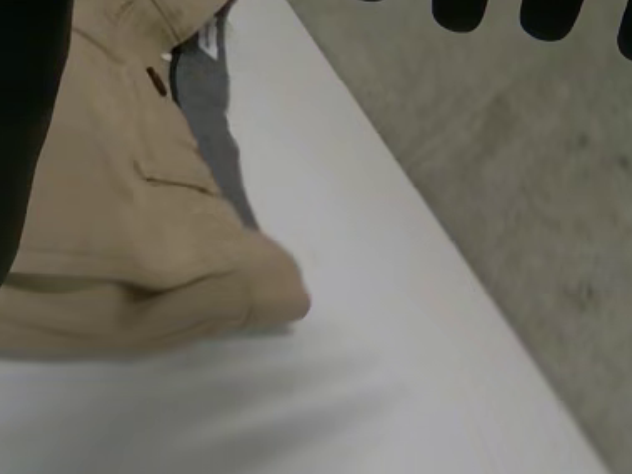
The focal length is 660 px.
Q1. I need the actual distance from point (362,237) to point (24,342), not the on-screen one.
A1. about 30.7 centimetres

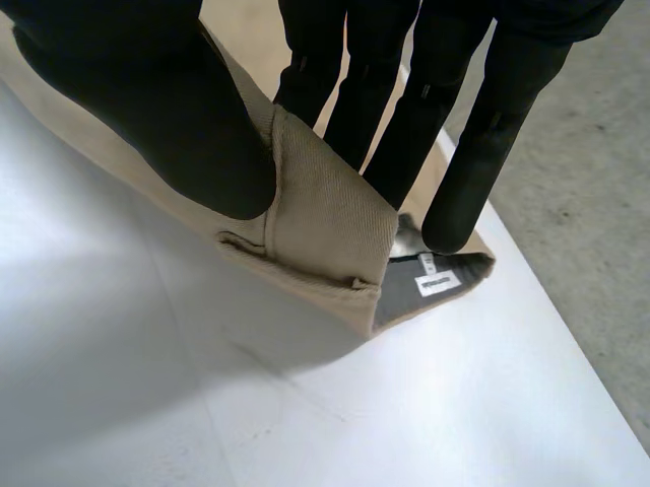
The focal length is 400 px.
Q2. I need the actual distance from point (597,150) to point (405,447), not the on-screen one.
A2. about 48.1 centimetres

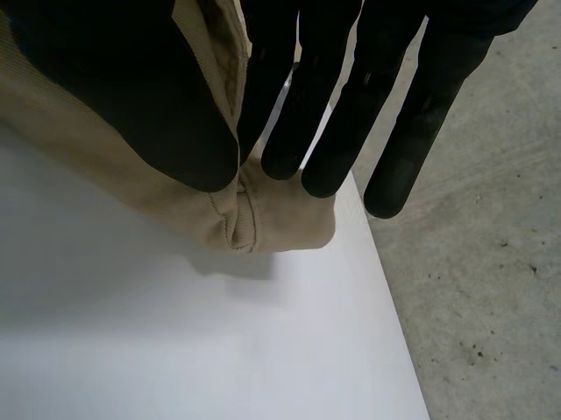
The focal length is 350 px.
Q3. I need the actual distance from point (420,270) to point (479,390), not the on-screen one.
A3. about 14.9 centimetres

